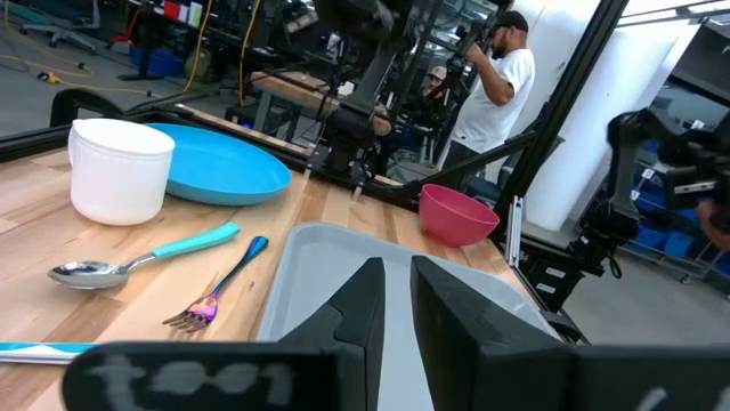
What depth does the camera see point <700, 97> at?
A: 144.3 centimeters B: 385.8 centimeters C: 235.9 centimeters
B: 385.8 centimeters
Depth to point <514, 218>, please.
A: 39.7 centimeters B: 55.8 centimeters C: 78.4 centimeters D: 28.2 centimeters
C: 78.4 centimeters
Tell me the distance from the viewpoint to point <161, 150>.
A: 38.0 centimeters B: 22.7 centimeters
A: 38.0 centimeters
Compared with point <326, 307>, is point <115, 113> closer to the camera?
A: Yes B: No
B: No
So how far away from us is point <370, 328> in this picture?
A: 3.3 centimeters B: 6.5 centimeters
B: 6.5 centimeters
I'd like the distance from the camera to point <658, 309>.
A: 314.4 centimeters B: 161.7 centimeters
A: 314.4 centimeters
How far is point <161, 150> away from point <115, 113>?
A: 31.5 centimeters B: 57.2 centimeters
A: 31.5 centimeters
